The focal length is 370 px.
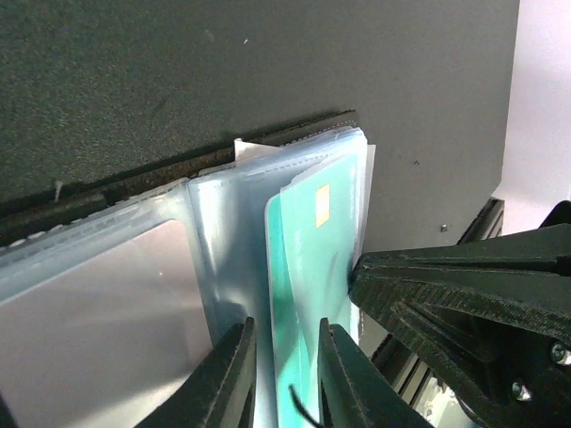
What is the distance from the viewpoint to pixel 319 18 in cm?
11.7

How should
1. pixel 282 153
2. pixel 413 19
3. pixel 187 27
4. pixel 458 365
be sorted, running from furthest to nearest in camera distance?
pixel 413 19, pixel 458 365, pixel 282 153, pixel 187 27

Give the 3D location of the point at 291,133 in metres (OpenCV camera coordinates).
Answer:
(0.002, -0.024, 0.112)

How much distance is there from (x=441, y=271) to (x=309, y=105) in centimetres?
7.0

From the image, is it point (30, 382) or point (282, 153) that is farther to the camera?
point (282, 153)

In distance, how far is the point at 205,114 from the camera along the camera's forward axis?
8.6 centimetres

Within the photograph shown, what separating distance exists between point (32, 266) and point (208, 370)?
0.111 feet

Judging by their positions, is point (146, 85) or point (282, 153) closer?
point (146, 85)

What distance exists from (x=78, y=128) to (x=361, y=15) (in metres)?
0.117

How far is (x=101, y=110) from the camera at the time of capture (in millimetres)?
66

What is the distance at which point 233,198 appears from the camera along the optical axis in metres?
0.085

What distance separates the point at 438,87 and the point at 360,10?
0.378ft

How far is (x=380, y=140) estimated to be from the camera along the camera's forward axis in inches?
6.59

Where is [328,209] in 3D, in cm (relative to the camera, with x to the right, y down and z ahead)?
(1.3, -0.1, 11.1)

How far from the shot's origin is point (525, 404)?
0.383ft

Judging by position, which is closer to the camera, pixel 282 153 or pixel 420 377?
pixel 282 153

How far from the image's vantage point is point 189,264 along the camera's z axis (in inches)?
3.10

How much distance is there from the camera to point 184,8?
7.8 centimetres

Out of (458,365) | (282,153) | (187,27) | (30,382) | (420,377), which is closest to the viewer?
(30,382)

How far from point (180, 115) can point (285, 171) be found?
0.030m

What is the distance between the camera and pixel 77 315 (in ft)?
0.200

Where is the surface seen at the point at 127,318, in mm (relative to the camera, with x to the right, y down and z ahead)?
(-30, 20, 69)

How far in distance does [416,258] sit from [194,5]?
0.335ft
